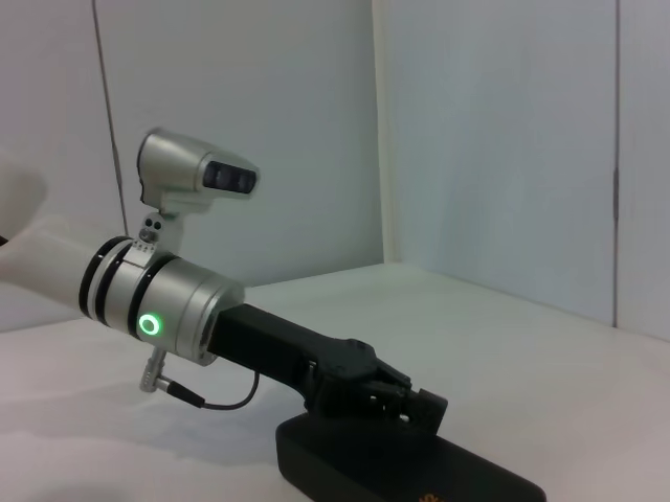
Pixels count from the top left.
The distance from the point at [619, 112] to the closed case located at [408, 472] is 384 millimeters.
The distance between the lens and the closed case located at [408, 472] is 342 millimeters.
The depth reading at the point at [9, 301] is 695 millimeters.
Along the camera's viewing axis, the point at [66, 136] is 689 millimeters out.
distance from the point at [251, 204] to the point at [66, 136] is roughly 230 millimeters
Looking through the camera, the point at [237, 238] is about 817 millimeters away.
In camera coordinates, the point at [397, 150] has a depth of 873 millimeters.
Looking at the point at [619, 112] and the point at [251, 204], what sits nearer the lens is the point at [619, 112].
